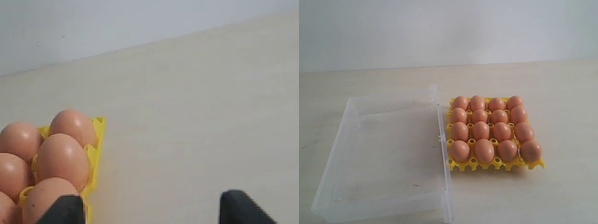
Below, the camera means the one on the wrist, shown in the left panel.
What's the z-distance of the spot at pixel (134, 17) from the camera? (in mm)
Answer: 683
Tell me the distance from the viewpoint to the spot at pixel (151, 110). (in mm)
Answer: 540
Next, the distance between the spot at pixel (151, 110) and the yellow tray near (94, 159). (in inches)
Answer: 5.8
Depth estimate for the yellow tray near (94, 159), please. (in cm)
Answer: 41.0
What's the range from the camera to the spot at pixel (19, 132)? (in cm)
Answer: 41.8
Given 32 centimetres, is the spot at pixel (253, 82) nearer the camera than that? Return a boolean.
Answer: false
